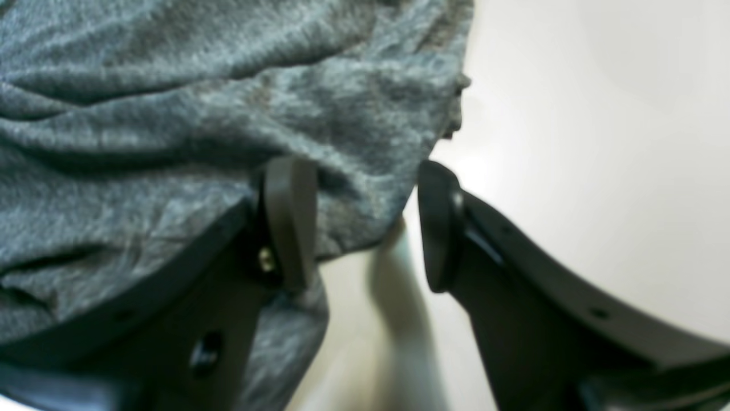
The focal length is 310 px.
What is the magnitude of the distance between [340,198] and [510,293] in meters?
0.068

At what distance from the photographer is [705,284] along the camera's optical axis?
0.129 metres

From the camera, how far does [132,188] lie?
0.113 m

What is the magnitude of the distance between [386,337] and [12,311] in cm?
12.6

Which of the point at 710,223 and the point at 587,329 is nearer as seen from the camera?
the point at 587,329

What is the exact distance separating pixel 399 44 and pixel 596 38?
10.5 centimetres

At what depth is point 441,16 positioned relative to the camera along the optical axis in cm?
14.7

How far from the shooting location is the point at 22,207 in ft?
0.355

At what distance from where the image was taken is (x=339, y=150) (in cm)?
12.1

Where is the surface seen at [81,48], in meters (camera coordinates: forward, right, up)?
(0.129, -0.120, 0.066)

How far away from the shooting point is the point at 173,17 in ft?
0.450

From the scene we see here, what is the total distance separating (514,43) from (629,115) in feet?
0.212

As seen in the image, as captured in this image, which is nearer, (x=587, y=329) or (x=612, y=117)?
(x=587, y=329)

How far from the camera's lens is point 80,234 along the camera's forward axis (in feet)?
0.346

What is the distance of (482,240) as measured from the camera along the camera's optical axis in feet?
0.246

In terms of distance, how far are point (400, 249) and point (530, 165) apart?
0.231 ft

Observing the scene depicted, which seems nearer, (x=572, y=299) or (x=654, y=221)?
(x=572, y=299)

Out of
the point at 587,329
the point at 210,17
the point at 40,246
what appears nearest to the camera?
the point at 587,329

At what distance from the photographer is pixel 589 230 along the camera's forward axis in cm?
13.2

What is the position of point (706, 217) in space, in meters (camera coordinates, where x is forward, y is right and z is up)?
(0.137, 0.152, -0.005)

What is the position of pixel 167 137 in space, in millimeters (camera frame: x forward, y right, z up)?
(110, -70, 24)

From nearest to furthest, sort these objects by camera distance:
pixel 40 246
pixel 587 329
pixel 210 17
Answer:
pixel 587 329
pixel 40 246
pixel 210 17

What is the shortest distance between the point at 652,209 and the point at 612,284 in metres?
0.041
